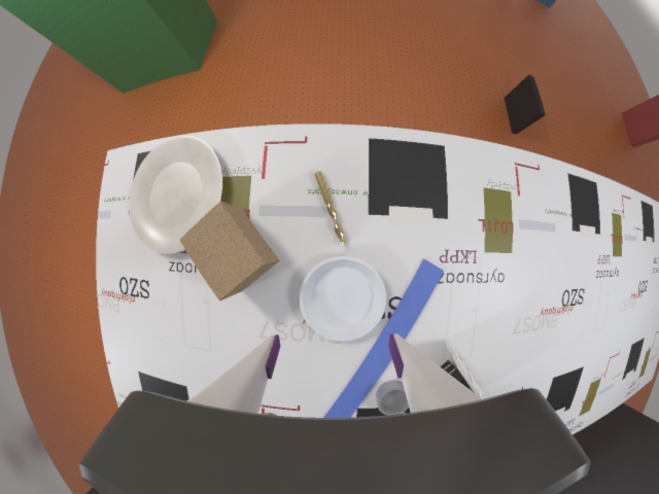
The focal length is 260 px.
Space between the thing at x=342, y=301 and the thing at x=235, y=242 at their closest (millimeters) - 38 mm
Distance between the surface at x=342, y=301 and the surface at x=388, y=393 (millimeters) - 149 mm
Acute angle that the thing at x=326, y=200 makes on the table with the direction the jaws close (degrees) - 71 degrees
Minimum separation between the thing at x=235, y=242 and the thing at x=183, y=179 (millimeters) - 4 mm
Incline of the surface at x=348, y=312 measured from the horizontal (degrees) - 0 degrees
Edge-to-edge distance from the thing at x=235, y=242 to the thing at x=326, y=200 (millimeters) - 76 mm
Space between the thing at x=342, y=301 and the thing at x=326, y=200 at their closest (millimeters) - 15 mm
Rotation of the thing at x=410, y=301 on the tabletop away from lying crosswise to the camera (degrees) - 61 degrees
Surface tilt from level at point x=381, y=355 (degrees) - 0 degrees
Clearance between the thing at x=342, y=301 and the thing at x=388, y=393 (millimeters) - 83 mm
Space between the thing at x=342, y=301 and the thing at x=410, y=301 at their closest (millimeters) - 19 mm
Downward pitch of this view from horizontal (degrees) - 88 degrees
